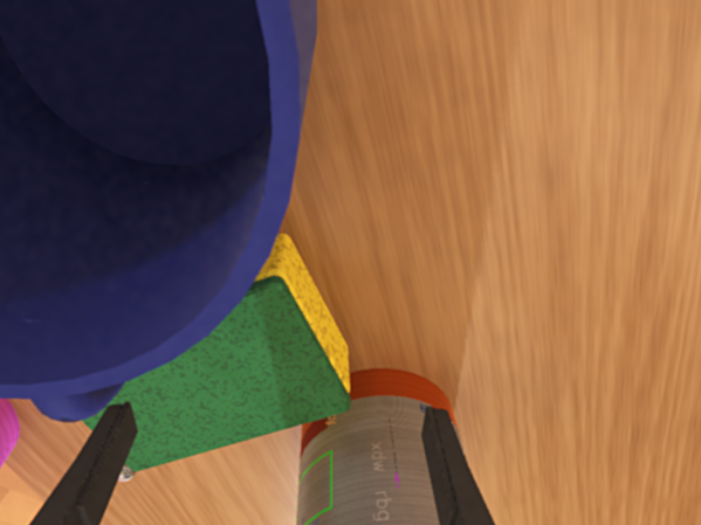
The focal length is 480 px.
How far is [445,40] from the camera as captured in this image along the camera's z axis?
5.30 inches

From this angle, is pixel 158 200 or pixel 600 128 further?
pixel 600 128

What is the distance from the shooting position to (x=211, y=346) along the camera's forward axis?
0.148m

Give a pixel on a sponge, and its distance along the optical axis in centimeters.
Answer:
[244, 372], 15.4 centimeters

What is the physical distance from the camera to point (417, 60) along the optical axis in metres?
0.137

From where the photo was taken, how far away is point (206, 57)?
130 mm

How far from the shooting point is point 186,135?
0.141m

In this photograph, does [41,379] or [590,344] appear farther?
[590,344]

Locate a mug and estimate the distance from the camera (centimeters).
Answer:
[55, 173], 11.9 centimeters

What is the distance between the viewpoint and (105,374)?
0.222 ft

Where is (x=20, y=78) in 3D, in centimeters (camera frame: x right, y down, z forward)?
(-9.2, -5.1, 12.8)

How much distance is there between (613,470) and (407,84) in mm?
214

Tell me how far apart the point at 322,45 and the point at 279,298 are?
0.073 metres

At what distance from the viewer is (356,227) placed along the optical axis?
0.540 ft

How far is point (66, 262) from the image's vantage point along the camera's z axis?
0.313 feet

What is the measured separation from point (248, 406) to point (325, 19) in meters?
0.123

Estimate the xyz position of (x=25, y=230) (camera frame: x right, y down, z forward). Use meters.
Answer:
(-0.070, -0.007, 0.099)

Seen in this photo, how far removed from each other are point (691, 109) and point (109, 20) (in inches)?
6.64
